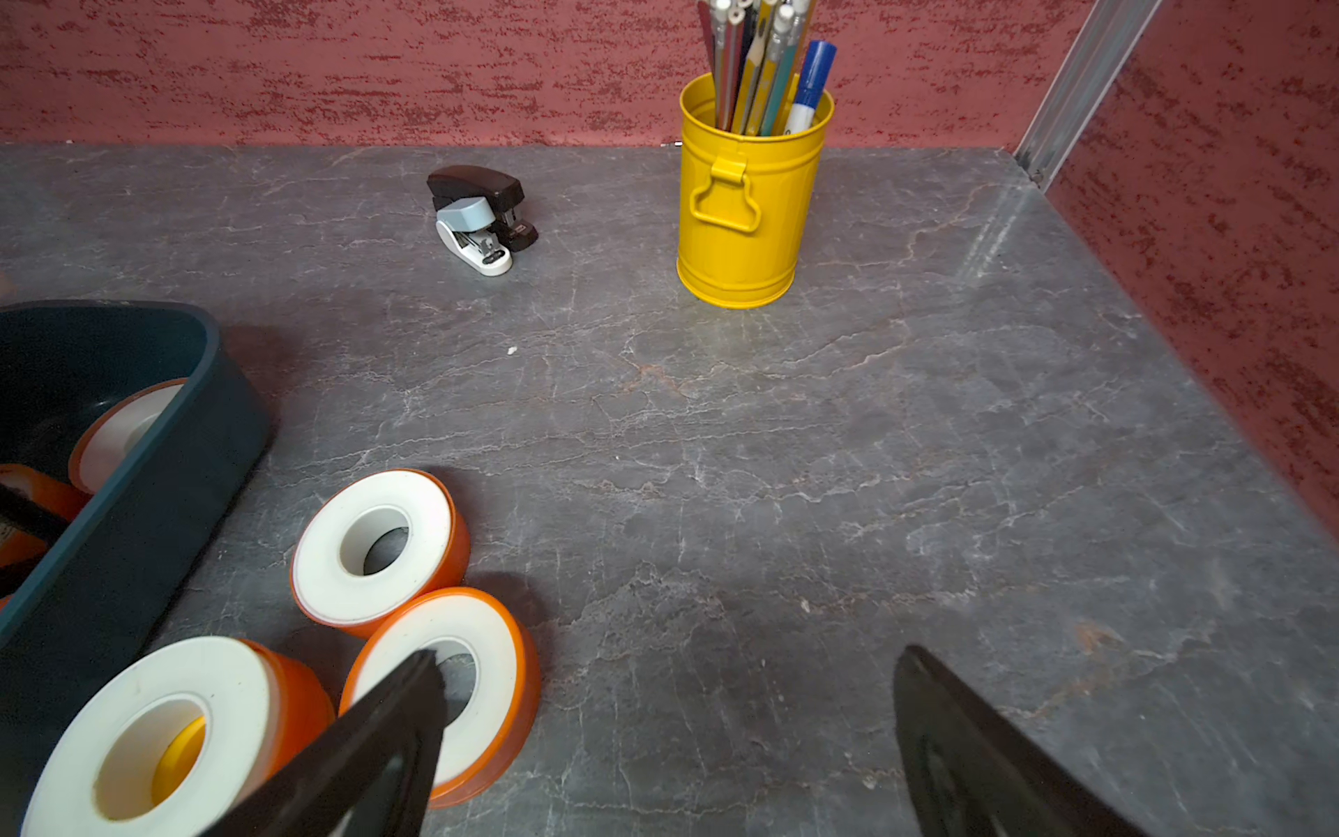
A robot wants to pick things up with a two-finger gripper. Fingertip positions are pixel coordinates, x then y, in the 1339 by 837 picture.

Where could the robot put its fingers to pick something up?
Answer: [[433, 225], [535, 220]]

